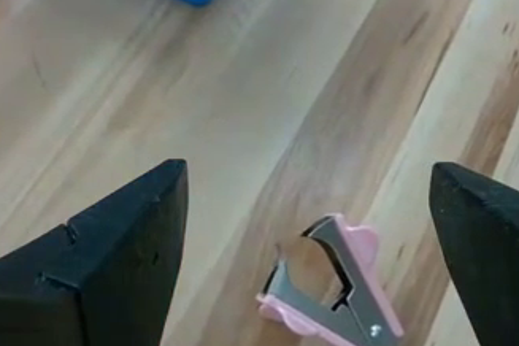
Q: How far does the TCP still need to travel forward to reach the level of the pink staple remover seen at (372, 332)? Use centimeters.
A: About 5.8cm along the axis.
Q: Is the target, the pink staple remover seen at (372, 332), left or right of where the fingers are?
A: Looks like right.
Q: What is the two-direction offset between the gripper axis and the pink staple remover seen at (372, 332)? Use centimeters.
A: It's 3.0cm right and 9.3cm down.
